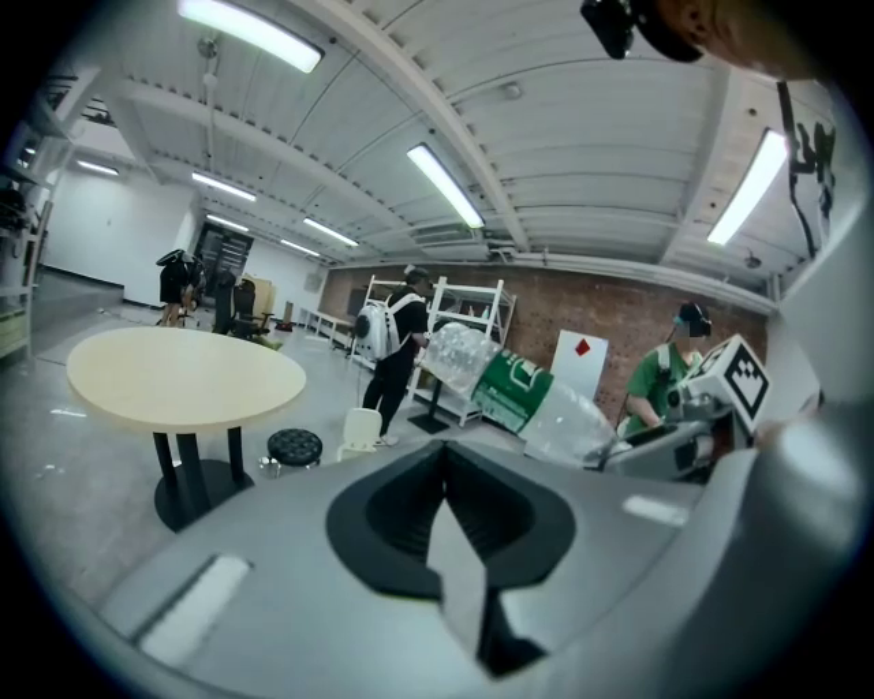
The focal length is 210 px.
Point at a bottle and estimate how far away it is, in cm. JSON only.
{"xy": [514, 388], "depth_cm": 16.3}
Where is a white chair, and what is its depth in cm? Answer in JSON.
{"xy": [359, 429], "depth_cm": 93.1}
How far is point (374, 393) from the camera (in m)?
1.729
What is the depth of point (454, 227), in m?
2.836
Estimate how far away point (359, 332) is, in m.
1.461
